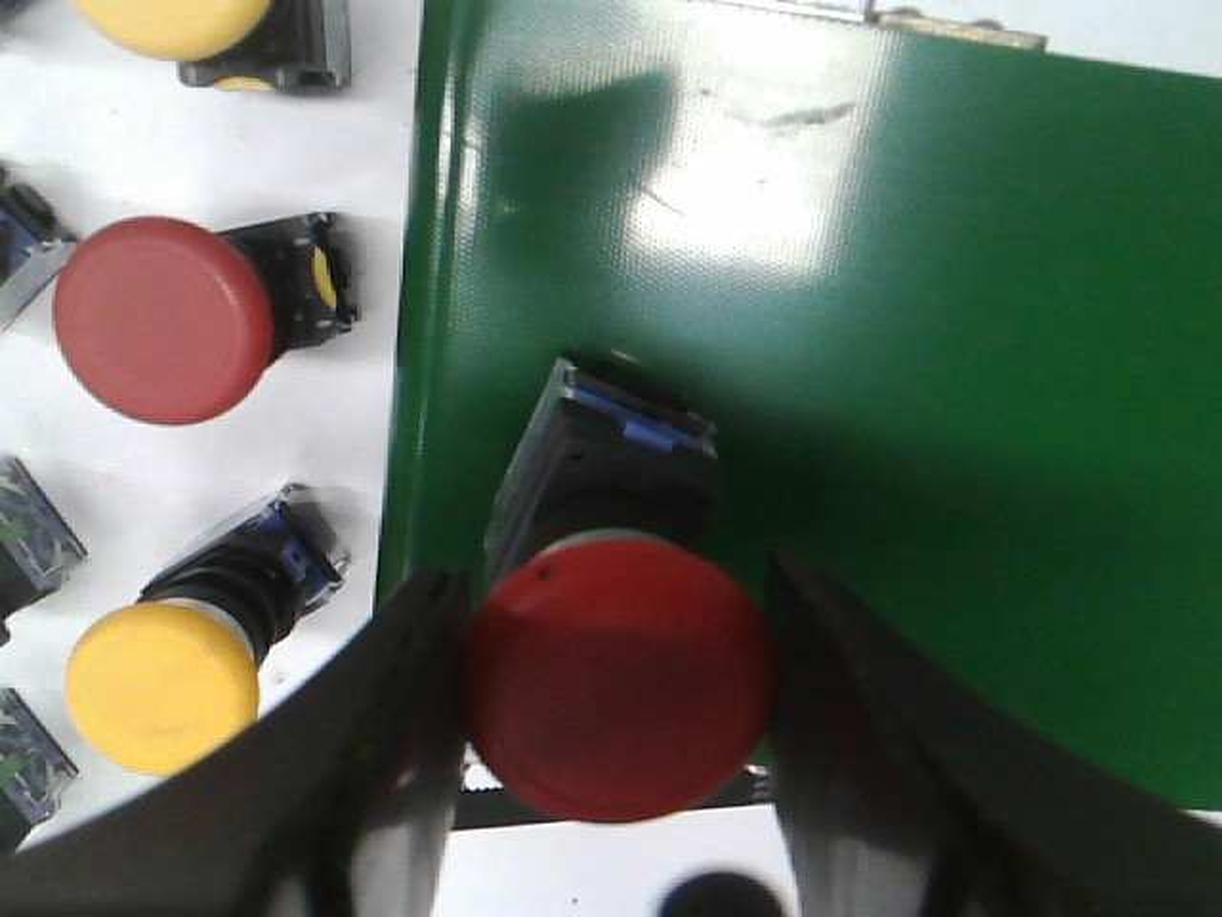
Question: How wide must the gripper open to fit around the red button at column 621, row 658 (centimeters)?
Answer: 3.7 cm or so.

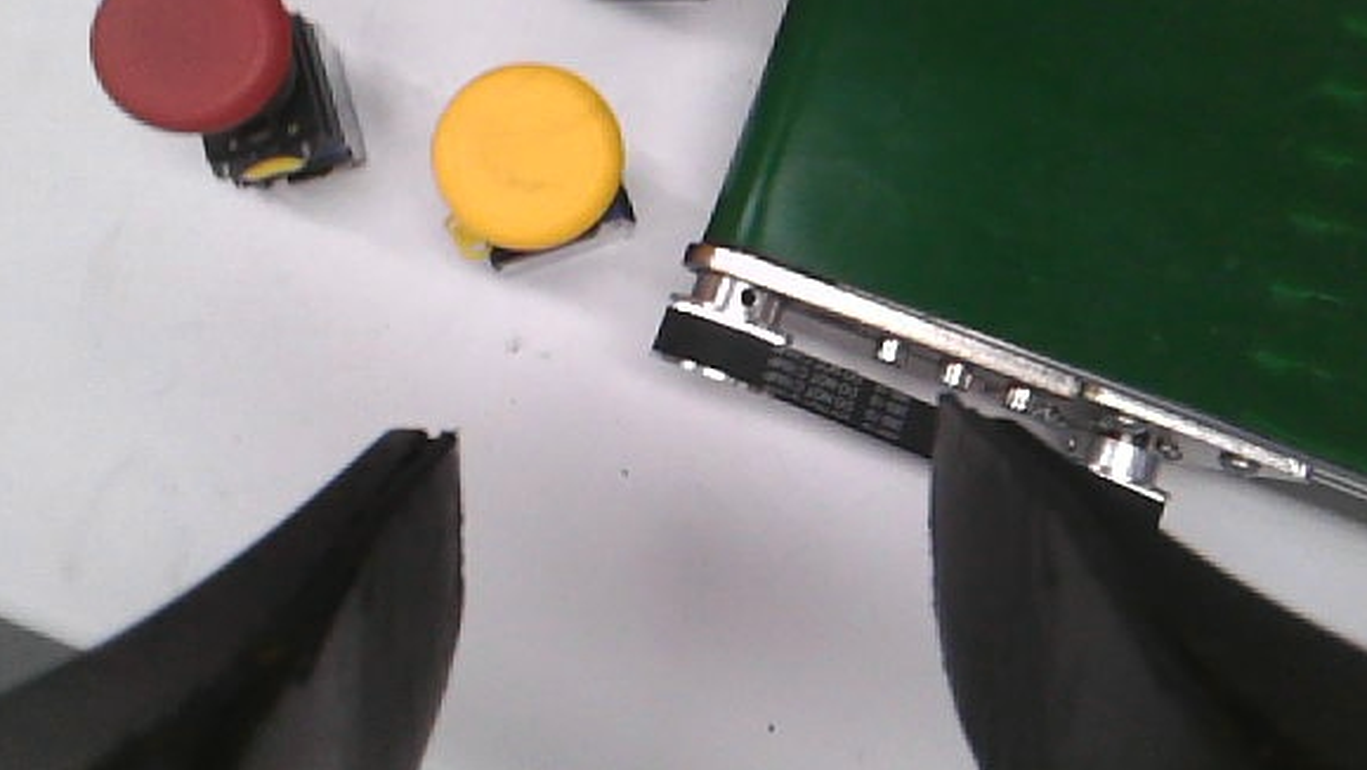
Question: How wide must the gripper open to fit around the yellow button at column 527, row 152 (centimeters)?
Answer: 3.8 cm or so.

